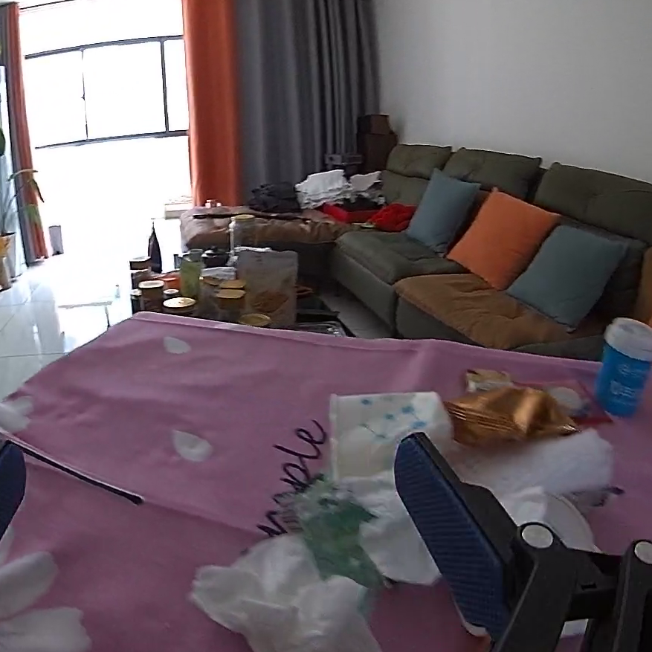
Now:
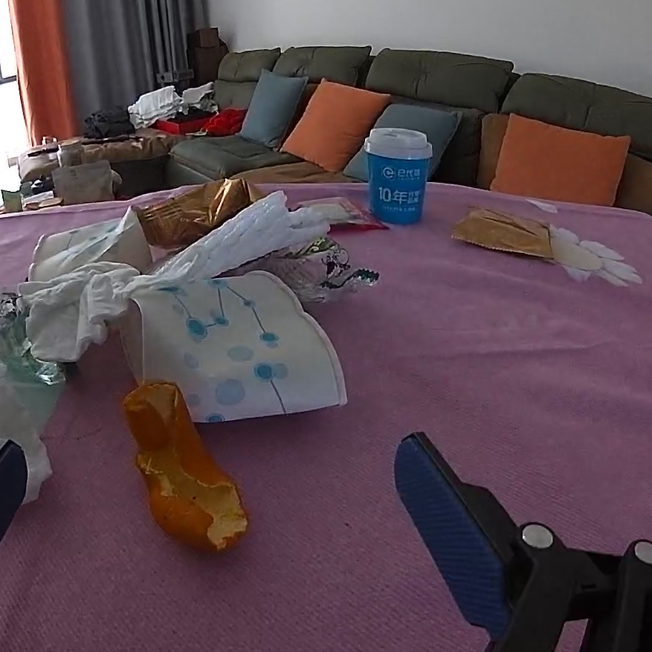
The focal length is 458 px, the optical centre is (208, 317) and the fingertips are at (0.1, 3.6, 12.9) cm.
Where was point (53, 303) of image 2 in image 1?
[401, 519]
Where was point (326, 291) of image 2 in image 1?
[591, 510]
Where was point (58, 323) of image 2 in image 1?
[403, 540]
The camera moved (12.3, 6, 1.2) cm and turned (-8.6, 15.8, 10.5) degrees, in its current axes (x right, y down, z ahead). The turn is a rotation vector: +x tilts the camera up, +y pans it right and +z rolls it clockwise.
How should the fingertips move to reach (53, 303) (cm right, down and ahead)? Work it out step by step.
Match in image 1: (401, 519)
Lens distortion: too large to triangulate
Depth: about 21.1 cm
Right of the camera: about -7.4 cm
Down from the camera: about -0.7 cm
From the fingertips = (right, down, depth) - fingertips = (-7.4, -0.7, 21.1) - (0.1, 3.6, 12.9) = (-7.5, -4.3, 8.2) cm
Between the fingers? no
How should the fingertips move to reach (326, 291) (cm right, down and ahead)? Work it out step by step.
Match in image 1: (591, 510)
Lens distortion: too large to triangulate
Depth: about 24.6 cm
Right of the camera: about 6.5 cm
Down from the camera: about -1.4 cm
From the fingertips = (right, down, depth) - fingertips = (6.5, -1.4, 24.6) - (0.1, 3.6, 12.9) = (6.4, -5.0, 11.7) cm
Between the fingers? no
